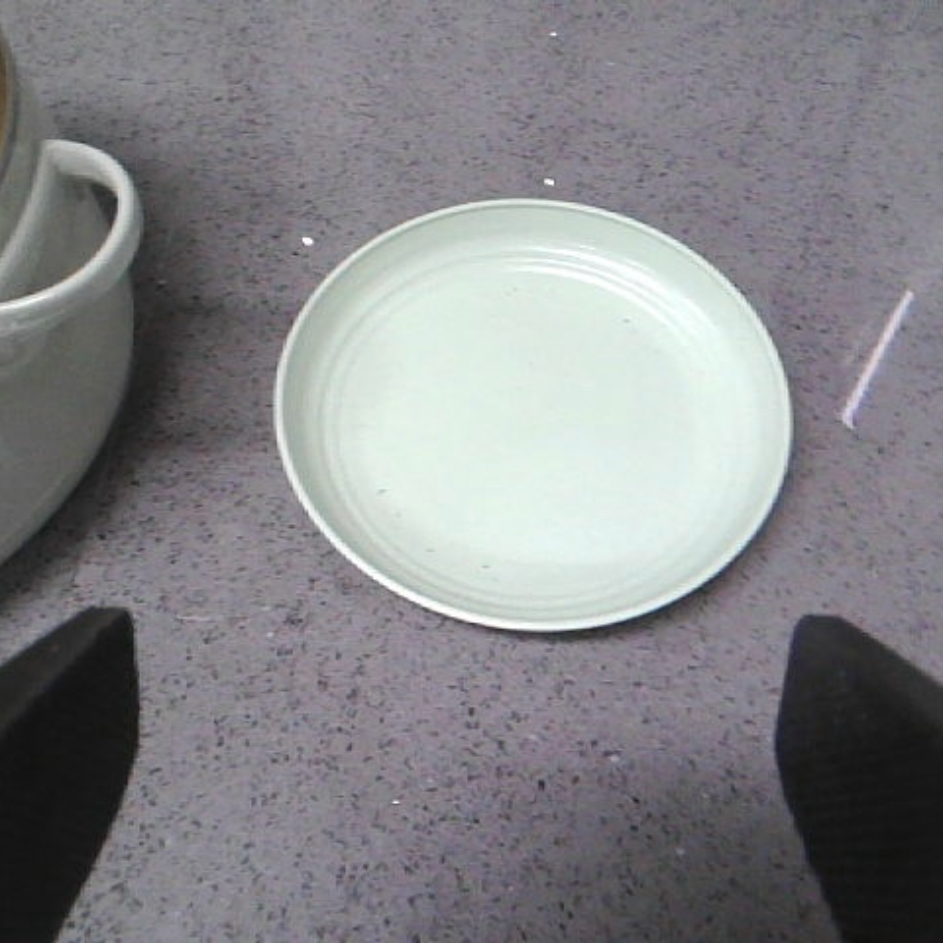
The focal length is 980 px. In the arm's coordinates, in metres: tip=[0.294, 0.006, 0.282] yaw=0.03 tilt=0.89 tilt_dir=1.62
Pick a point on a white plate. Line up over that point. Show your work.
White plate: pixel (533, 401)
Where the gripper would land: (473, 881)
Error right in the picture ≈ 0.023 m
Error up in the picture ≈ 0.176 m
Picture right, in the arm's axes = (cos(yaw), sin(yaw)) = (cos(0.03), sin(0.03)) = (1.000, 0.030)
Picture up, in the arm's axes = (-sin(yaw), cos(yaw)) = (-0.030, 1.000)
Move = error right × picture right + error up × picture up = 0.023 × (1.000, 0.030) + 0.176 × (-0.030, 1.000) = (0.018, 0.177) m
Goal = tip + move = (0.294, 0.006) + (0.018, 0.177) = (0.312, 0.183) m
Distance to move = √(0.018² + 0.177²) = 0.178 m
Already lined up (within 0.02 m)? 0.178 ≥ 0.02, so no
